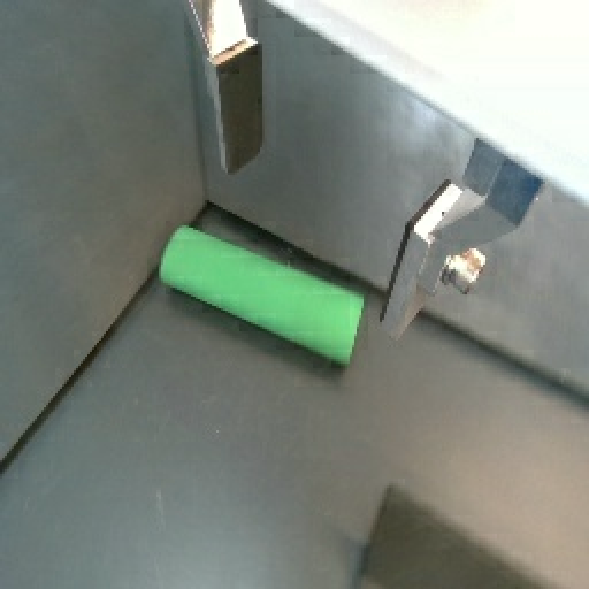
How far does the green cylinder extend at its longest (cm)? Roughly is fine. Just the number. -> 15
